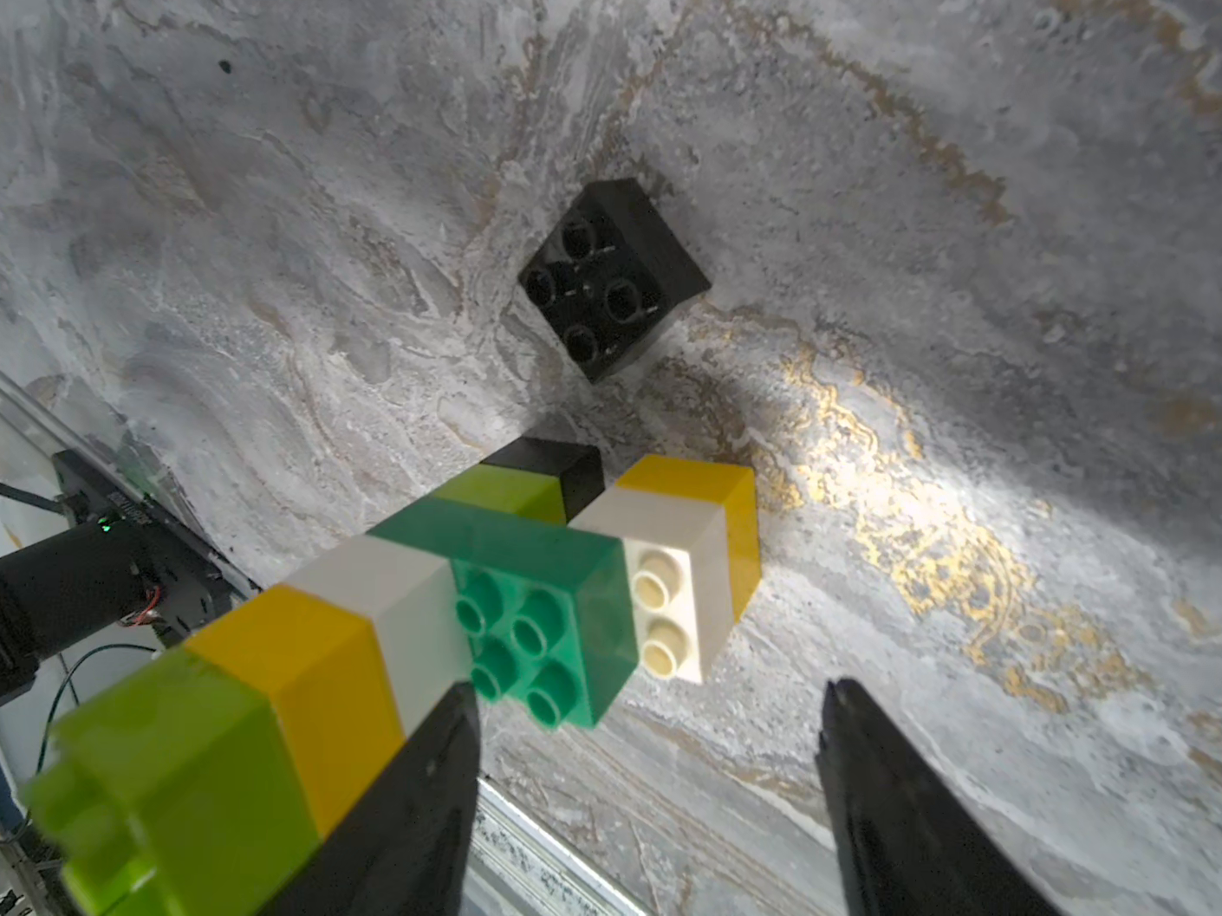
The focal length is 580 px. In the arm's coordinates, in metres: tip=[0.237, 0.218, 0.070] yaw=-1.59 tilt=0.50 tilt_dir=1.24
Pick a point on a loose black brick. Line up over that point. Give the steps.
Loose black brick: pixel (613, 289)
Spot straight below the gripper: (753, 563)
Gap right in the image ~ -0.034 m
Gap up in the image ~ 0.056 m
Image right, in the arm's axes = (cos(yaw), sin(yaw)) = (cos(-1.59), sin(-1.59)) = (-0.019, -1.000)
Image up, in the arm's axes = (-sin(yaw), cos(yaw)) = (1.000, -0.019)
Move = gap right * image right + gap up * image up = -0.034 * (-0.019, -1.000) + 0.056 * (1.000, -0.019) = (0.057, 0.033) m
New position = tip + move = (0.237, 0.218) + (0.057, 0.033) = (0.294, 0.251) m
Length of the move = sqrt(0.057**2 + 0.033**2) = 0.066 m
Lined up already (within 0.02 m)? 0.066 >= 0.02, so no
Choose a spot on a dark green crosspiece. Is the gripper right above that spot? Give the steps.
Dark green crosspiece: pixel (544, 597)
Spot straight below the gripper: (753, 563)
Gap right in the image ~ -0.029 m
Gap up in the image ~ 0.007 m (measured in the arm's xy plane; from this camera angle, the point appears below the landing spot)
Image right, in the arm's axes = (cos(yaw), sin(yaw)) = (cos(-1.59), sin(-1.59)) = (-0.019, -1.000)
Image up, in the arm's axes = (-sin(yaw), cos(yaw)) = (1.000, -0.019)
Move = gap right * image right + gap up * image up = -0.029 * (-0.019, -1.000) + 0.007 * (1.000, -0.019) = (0.008, 0.029) m
New position = tip + move = (0.237, 0.218) + (0.008, 0.029) = (0.245, 0.247) m
Length of the move = sqrt(0.008**2 + 0.029**2) = 0.030 m
Lined up (within 0.02 m)? 0.030 >= 0.02, so no
